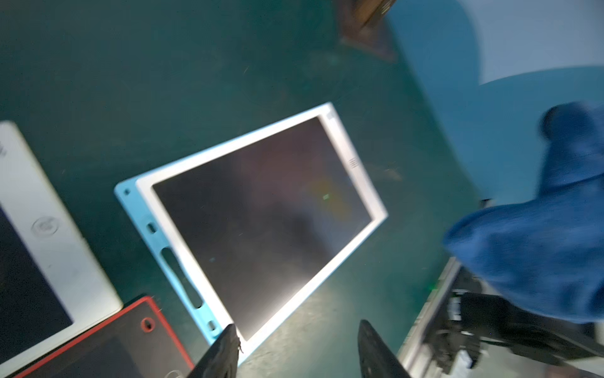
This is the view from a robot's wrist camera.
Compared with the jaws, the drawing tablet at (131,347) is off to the left.
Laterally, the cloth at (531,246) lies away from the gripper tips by 17 cm to the right.
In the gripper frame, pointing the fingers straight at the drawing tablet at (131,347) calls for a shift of 13 cm to the left and 8 cm down.
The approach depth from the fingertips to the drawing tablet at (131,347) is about 4 cm.
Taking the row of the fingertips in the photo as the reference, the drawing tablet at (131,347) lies below it.
